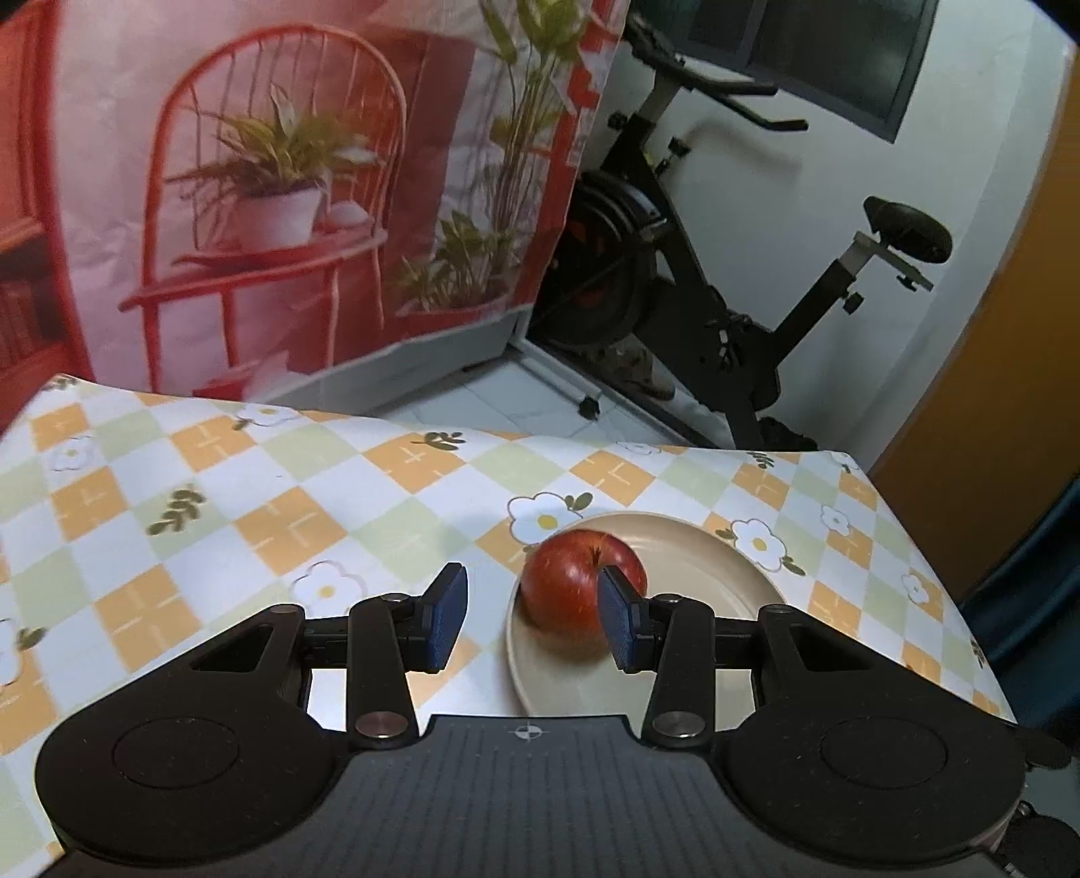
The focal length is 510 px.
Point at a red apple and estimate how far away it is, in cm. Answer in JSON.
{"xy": [560, 574], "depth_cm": 24.6}
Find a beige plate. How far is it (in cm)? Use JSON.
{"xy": [684, 559], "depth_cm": 33.4}
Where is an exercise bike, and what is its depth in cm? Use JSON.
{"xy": [601, 291], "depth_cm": 123.4}
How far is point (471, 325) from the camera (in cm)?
111.5
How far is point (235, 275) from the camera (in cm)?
59.8
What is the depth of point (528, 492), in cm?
36.7
